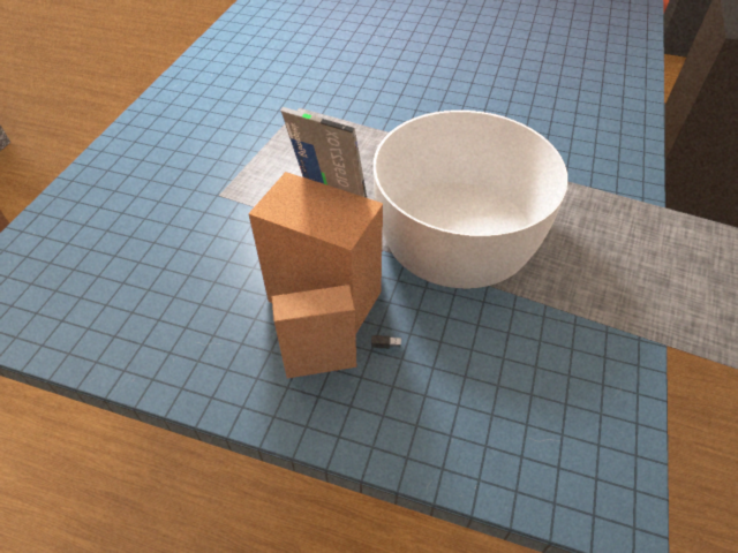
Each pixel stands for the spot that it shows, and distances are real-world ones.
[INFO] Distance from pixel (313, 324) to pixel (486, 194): 36.0 cm
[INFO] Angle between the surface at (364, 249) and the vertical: 0°
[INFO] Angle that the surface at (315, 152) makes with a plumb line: 13°
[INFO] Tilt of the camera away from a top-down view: 40°
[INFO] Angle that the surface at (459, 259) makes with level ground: 84°
